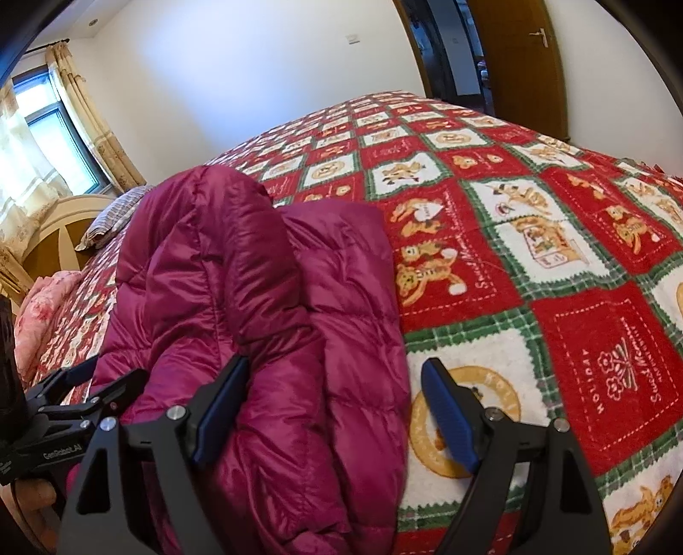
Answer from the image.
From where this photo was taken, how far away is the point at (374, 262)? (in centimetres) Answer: About 15 cm
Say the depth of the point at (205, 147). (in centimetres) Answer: About 184 cm
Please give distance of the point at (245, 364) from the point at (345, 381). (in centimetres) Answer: About 4 cm
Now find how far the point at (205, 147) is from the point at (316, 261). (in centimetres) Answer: About 237 cm
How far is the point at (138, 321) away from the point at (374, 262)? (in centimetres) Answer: About 17 cm
